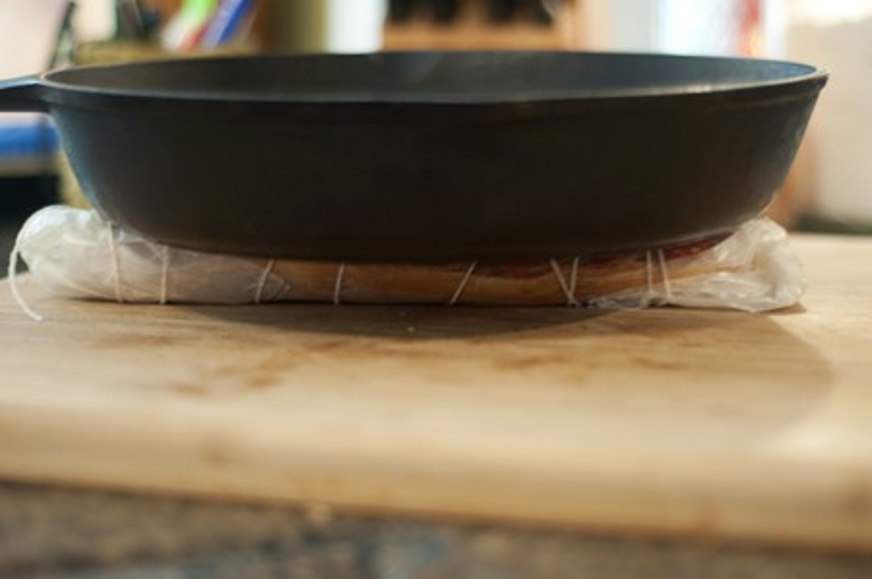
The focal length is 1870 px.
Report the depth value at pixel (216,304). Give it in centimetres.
Roughly 73.9 centimetres
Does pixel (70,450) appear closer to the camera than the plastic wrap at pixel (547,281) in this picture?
Yes
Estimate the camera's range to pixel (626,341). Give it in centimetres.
Roughly 67.7 centimetres
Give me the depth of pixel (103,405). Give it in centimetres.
Roughly 60.2 centimetres
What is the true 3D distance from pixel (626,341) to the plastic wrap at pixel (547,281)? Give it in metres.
Roughly 0.054 metres
